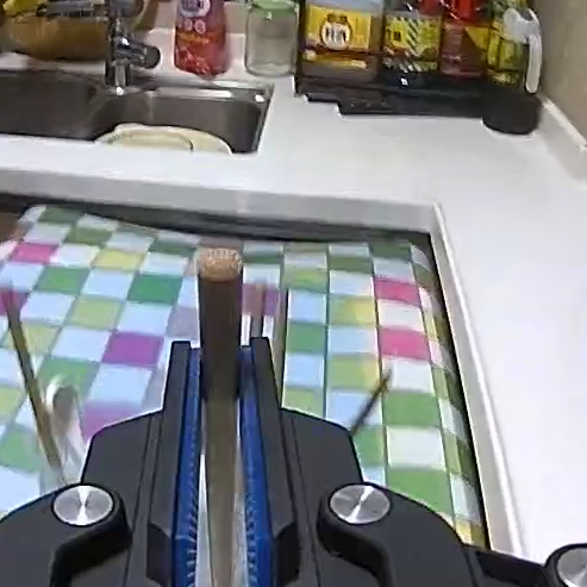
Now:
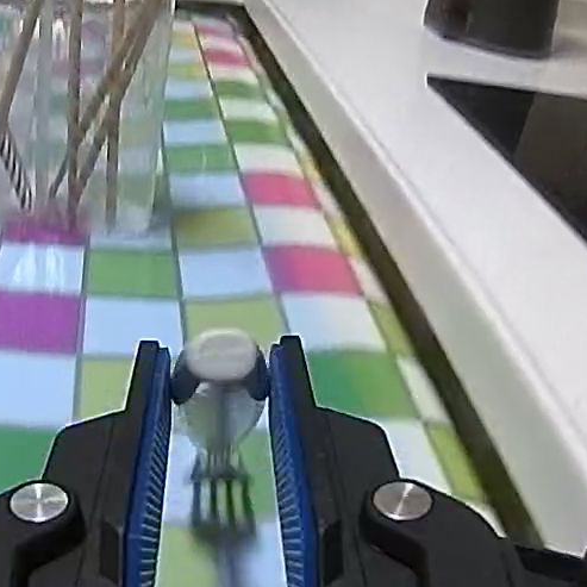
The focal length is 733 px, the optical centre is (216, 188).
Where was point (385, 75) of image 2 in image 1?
[561, 416]
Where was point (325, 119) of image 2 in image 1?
[488, 492]
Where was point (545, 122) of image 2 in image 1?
out of view
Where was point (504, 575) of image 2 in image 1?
on the gripper
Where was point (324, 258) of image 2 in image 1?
out of view
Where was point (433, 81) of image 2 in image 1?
out of view
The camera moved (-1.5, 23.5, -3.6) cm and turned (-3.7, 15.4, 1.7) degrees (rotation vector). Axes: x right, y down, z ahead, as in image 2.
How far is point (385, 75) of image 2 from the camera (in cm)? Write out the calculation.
In image 1: (561, 416)
Lens distortion: too large to triangulate
Depth by eye ~ 61.3 cm
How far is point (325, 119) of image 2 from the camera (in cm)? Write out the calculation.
In image 1: (488, 492)
Lens distortion: too large to triangulate
Depth by eye ~ 55.4 cm
